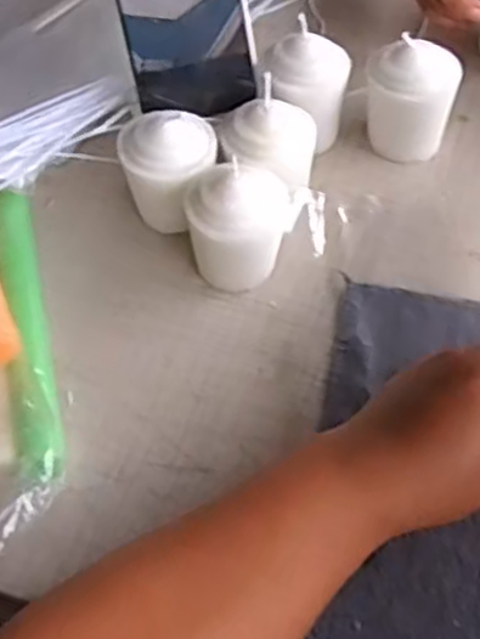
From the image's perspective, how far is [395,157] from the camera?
0.527 m

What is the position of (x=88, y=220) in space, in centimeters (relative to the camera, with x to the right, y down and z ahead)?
(-9.7, -6.4, 51.3)

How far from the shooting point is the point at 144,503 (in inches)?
16.38

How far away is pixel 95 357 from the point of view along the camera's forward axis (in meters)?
0.466

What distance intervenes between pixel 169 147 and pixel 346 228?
0.122m

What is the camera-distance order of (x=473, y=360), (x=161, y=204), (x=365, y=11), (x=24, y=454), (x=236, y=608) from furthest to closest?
(x=365, y=11), (x=161, y=204), (x=24, y=454), (x=473, y=360), (x=236, y=608)

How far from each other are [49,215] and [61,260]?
0.035 metres

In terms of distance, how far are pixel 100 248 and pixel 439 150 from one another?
236 mm

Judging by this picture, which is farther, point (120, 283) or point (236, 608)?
point (120, 283)

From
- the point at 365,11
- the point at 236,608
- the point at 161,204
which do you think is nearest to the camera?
the point at 236,608

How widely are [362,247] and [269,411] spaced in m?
0.122

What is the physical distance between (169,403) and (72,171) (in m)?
0.180

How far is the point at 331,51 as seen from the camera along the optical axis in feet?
1.632

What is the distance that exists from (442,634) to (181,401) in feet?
0.550

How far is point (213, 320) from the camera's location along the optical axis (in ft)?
1.555

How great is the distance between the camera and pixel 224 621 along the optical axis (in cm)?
33.2

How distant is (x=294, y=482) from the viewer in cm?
35.1

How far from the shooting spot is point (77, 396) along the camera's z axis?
1.480 ft

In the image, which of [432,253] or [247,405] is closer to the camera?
[247,405]

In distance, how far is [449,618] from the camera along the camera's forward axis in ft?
1.243

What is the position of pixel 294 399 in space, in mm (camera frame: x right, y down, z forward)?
(29, 41, 443)

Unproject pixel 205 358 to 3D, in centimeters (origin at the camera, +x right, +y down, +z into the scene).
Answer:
(-1.9, 2.1, 45.9)

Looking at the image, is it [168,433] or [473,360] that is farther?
[168,433]
